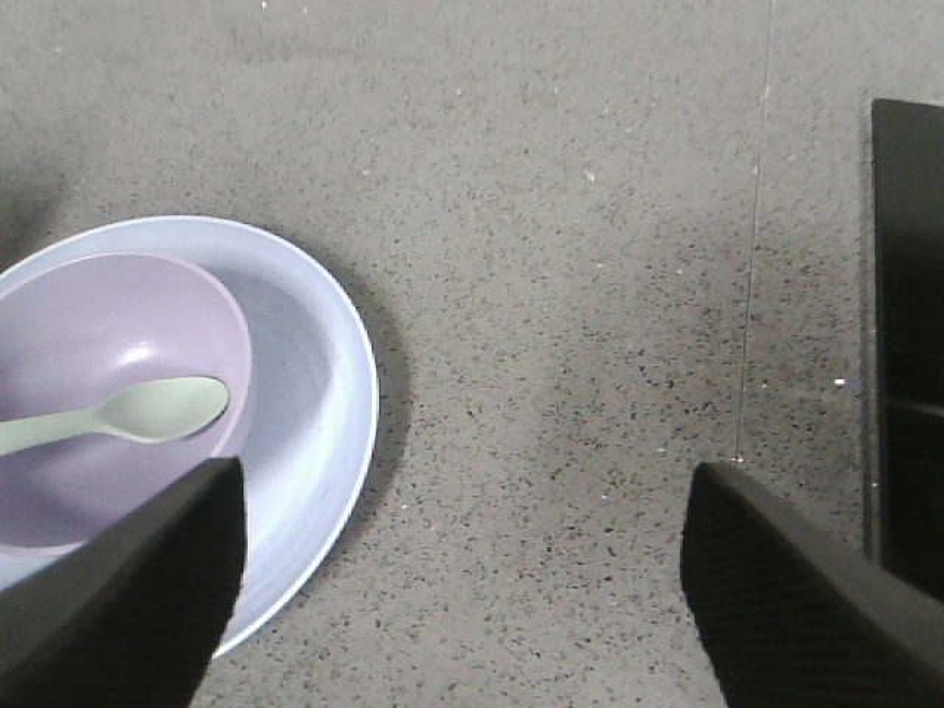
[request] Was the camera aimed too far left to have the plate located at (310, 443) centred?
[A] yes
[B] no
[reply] B
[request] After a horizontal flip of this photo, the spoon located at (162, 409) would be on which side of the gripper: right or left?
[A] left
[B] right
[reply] B
